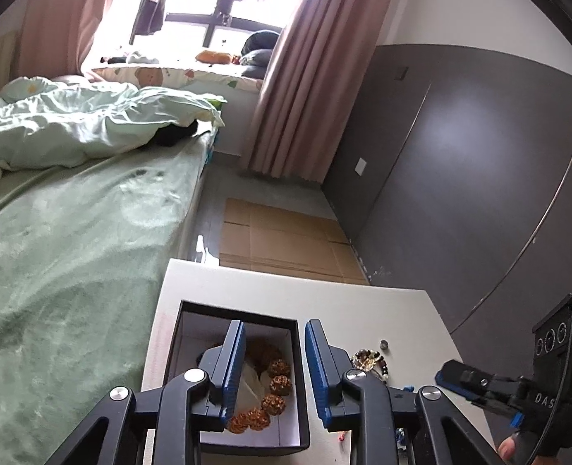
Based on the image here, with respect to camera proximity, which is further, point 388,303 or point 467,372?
point 388,303

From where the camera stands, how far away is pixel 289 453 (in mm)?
140

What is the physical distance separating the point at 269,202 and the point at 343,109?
78.4 cm

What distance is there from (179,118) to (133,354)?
633 millimetres

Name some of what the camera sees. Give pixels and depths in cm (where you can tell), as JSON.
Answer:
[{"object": "white table", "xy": [354, 305], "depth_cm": 33.7}, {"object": "small silver ring", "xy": [384, 343]}, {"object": "dark wall", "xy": [478, 160], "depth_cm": 63.8}, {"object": "green cover", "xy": [56, 255], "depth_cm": 22.8}, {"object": "black open box", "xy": [300, 391], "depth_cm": 16.3}]

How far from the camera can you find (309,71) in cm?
127.6

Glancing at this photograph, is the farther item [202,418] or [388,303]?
[388,303]

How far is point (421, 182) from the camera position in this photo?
90.6cm

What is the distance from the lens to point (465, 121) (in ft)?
2.274

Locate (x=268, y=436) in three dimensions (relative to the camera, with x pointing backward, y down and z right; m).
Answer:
(-0.161, 0.167, -0.012)

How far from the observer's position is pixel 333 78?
1.356 metres

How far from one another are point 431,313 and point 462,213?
0.510 metres

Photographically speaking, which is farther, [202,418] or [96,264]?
[96,264]

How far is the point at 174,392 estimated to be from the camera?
0.062 meters

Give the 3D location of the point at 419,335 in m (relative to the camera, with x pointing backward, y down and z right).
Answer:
(-0.322, 0.148, 0.203)

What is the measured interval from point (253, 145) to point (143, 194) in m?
1.225

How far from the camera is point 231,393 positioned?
72mm

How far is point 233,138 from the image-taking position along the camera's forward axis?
1602 mm
